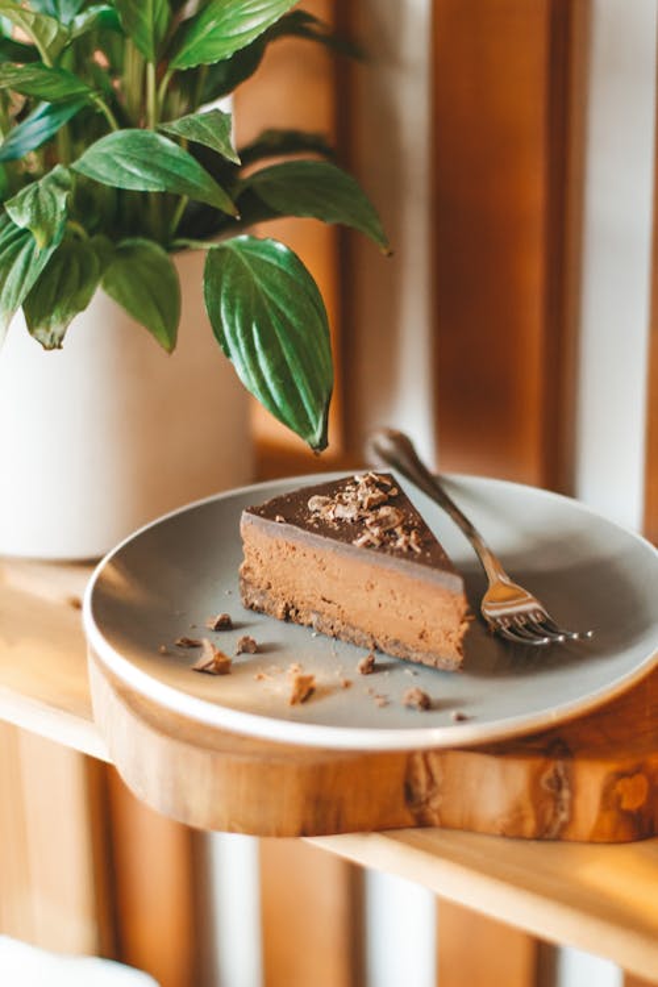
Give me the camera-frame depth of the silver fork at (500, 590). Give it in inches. Looks like 28.0 inches.
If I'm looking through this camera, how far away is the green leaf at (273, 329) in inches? 28.1 inches, roughly.
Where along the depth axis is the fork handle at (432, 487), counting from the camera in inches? Roughly 31.0 inches.
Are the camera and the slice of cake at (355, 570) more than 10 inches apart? Yes
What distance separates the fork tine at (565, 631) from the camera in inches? Depth: 27.3 inches.
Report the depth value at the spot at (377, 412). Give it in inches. Roughly 37.7 inches.
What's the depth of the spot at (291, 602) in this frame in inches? 28.3 inches or so.
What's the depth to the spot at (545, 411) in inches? Looks like 34.6 inches.
